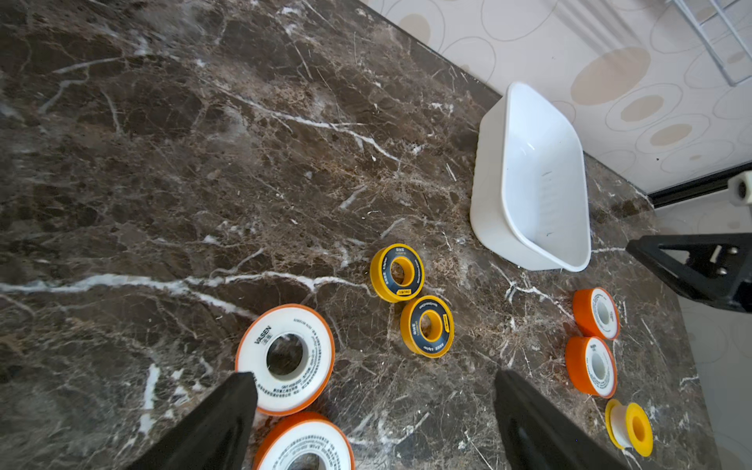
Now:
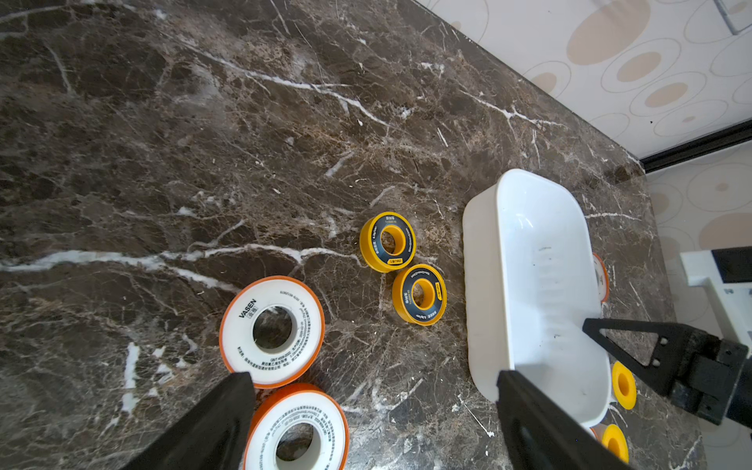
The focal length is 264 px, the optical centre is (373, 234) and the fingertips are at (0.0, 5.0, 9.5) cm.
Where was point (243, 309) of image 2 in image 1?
[258, 335]
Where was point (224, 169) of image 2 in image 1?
[247, 200]
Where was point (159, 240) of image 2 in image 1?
[185, 266]
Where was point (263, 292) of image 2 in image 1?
[278, 319]
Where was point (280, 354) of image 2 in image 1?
[291, 381]
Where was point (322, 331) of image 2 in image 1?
[332, 360]
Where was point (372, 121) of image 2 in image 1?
[385, 157]
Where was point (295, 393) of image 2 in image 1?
[304, 421]
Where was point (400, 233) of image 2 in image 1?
[410, 264]
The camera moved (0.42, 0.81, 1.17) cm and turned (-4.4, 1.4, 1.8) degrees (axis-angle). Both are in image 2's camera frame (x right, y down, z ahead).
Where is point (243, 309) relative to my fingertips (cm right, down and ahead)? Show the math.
Same point in image 1: (258, 335)
Lens distortion: small
Corrected for the turn = (258, 335) rotated by (4.4, -1.4, -1.8) degrees = (256, 317)
Shift in x = 256 - 243 = 13 px
Pixels from centre = 256 - 373 = -117 px
Depth = (focal length * move right - pixels from centre * move ahead) / shift = (264 * 0.42 - (-117) * 1.17) / 13 = (110.88 - (-136.89)) / 13 = 247.77 / 13 = 19.1 cm
Right of the camera ~ -9.4 cm
Down from the camera ~ 5.1 cm
From the fingertips = (right, down, depth) - fingertips = (-9.4, 5.1, 19.1) - (0.0, 5.0, 9.5) = (-9.4, 0.1, 9.6) cm
Between the fingers? no
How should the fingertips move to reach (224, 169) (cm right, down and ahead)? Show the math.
Same point in image 1: (247, 200)
Lens distortion: small, but non-square pixels can throw off triangulation
Depth ~ 22.0 cm
Right of the camera ~ -12.4 cm
Down from the camera ~ -5.1 cm
From the fingertips = (right, down, depth) - fingertips = (-12.4, -5.1, 22.0) - (0.0, 5.0, 9.5) = (-12.4, -10.1, 12.5) cm
Between the fingers? no
